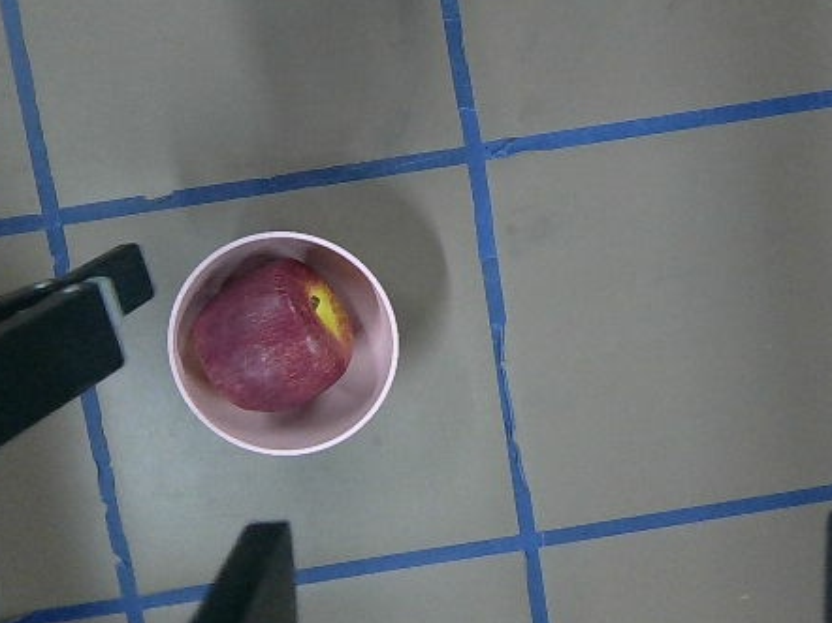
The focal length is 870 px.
1. To grasp the apple at (273, 334), what opening width is needed?
[A] 41 mm
[B] 77 mm
[B]
